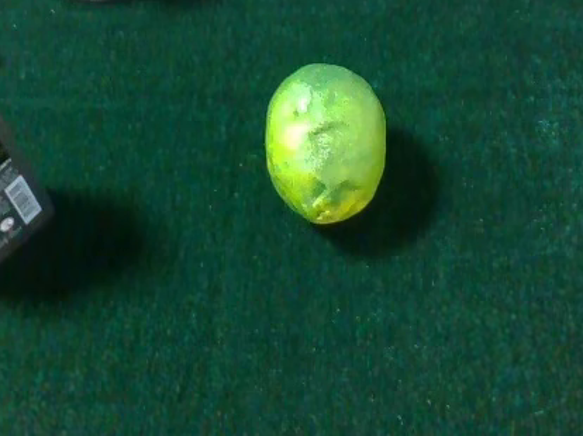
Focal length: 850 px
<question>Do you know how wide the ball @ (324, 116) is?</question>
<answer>~5.8 centimeters</answer>
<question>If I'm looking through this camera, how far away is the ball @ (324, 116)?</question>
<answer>~39.8 centimeters</answer>
